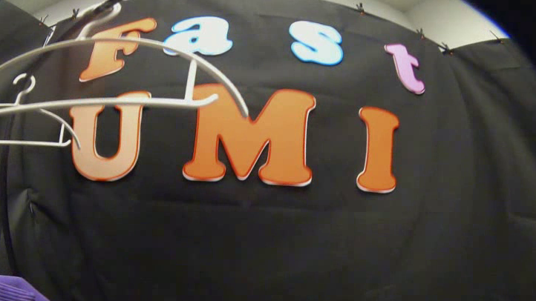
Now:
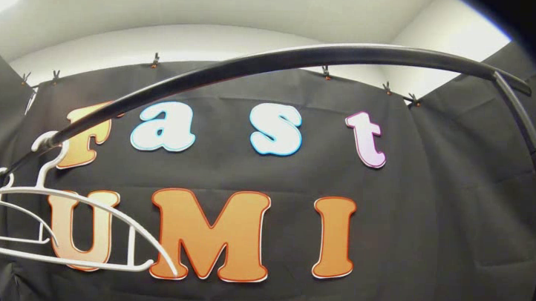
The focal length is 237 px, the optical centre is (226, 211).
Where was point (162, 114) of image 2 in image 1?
[196, 26]
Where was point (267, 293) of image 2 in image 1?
[310, 202]
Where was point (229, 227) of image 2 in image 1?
[272, 124]
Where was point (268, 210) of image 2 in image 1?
[313, 110]
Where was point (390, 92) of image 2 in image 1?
[424, 37]
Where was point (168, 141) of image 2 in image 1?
[204, 47]
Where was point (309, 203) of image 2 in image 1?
[354, 110]
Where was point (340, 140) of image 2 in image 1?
[380, 62]
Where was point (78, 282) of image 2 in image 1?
[99, 197]
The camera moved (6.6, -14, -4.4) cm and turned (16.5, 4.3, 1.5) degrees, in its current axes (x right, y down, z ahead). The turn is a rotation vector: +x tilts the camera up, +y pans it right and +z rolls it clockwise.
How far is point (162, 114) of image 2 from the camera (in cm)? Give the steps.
Same point in image 1: (196, 26)
Lens distortion: too large to triangulate
Estimated depth ~ 82.4 cm
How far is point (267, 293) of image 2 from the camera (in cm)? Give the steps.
Same point in image 1: (310, 202)
Lens distortion: too large to triangulate
Estimated depth ~ 69.6 cm
